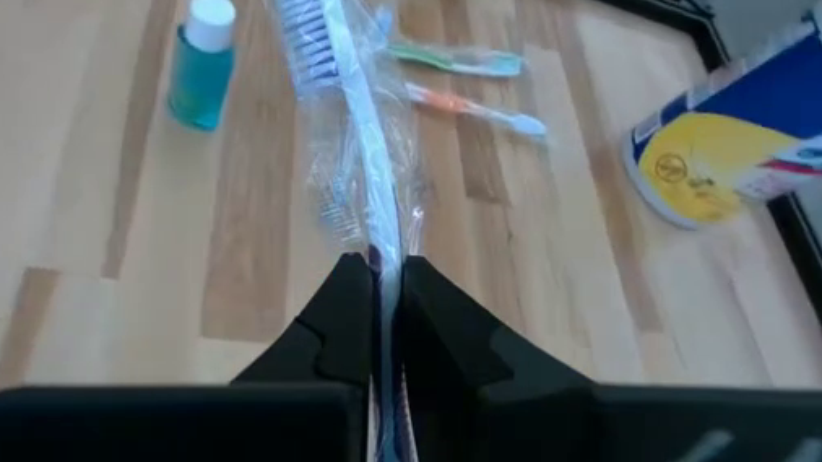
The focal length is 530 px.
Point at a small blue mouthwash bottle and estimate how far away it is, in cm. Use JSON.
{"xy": [205, 54], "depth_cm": 27.5}
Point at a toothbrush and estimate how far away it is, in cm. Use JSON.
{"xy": [324, 57], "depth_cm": 11.4}
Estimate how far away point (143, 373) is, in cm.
25.7
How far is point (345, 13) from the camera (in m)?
0.116
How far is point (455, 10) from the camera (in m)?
0.486
